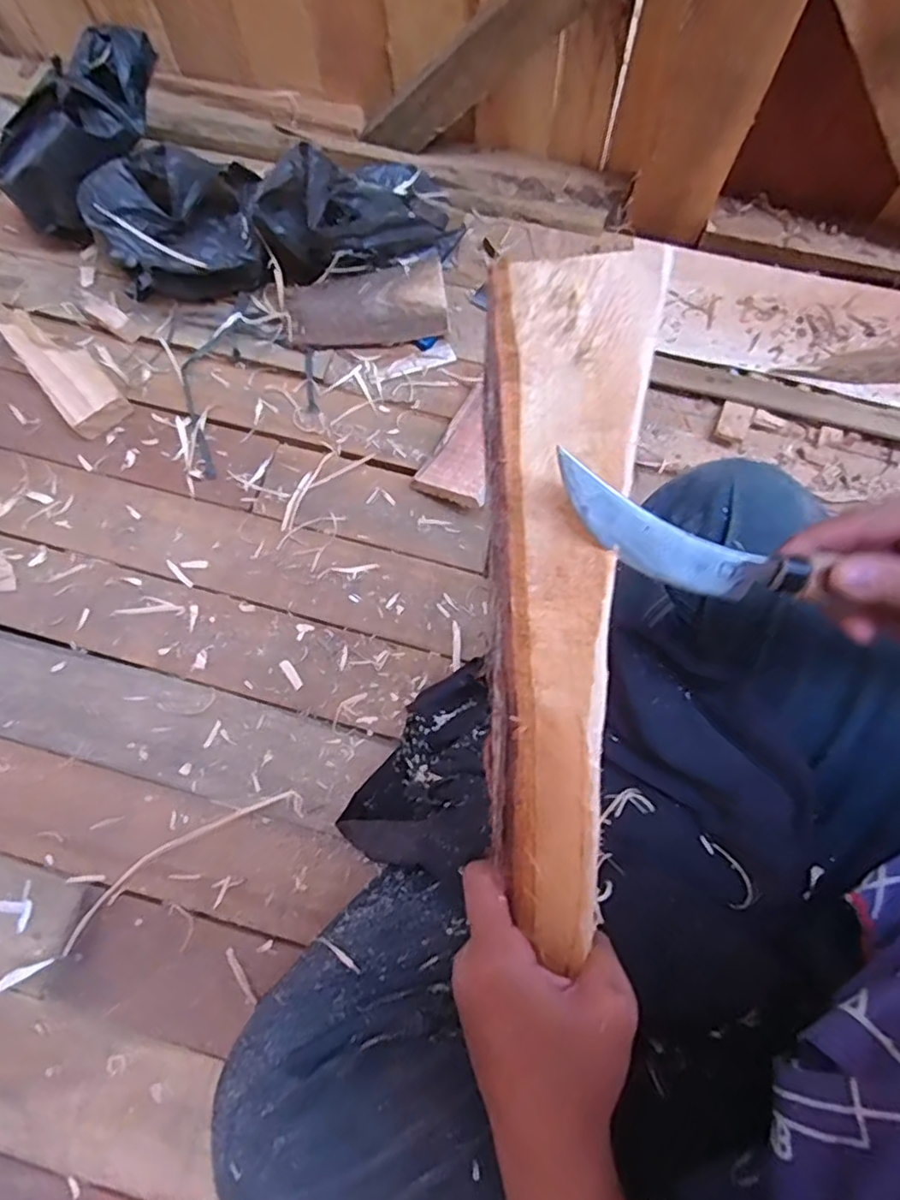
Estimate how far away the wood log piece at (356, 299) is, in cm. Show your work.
Opposite edges: (288, 329), (445, 295)
Actual size ≈ 17.5 cm
Size in pixels = √((445 - 288)² + (329 - 295)²) = 161 px
Focal length ≈ 630 px
Distance from the camera = focal length · actual size / size in pixels = 630 · 17.5 / 161 = 68.5 cm
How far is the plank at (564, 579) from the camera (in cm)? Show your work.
Opposite edges: (634, 245), (549, 971)
Actual size ≈ 33.7 cm
Size in pixels = √((634 - 549)² + (971 - 245)²) = 731 px
Distance from the camera = focal length · actual size / size in pixels = 630 · 33.7 / 731 = 29.0 cm
